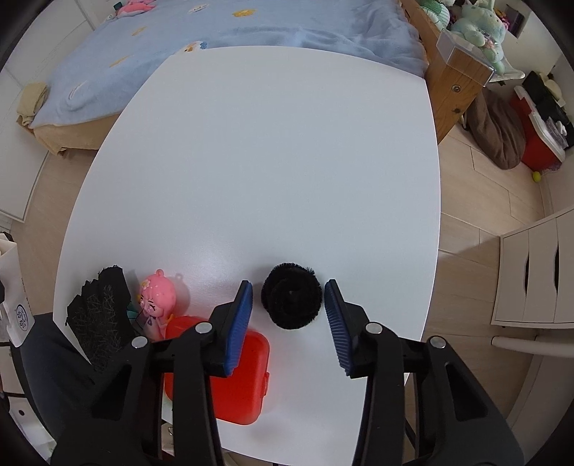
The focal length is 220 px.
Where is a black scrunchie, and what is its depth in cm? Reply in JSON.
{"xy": [291, 293], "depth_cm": 11.3}
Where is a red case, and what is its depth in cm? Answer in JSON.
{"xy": [238, 395], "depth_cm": 9.5}
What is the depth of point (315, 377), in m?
0.11
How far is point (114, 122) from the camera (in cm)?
40.5
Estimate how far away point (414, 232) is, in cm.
13.2
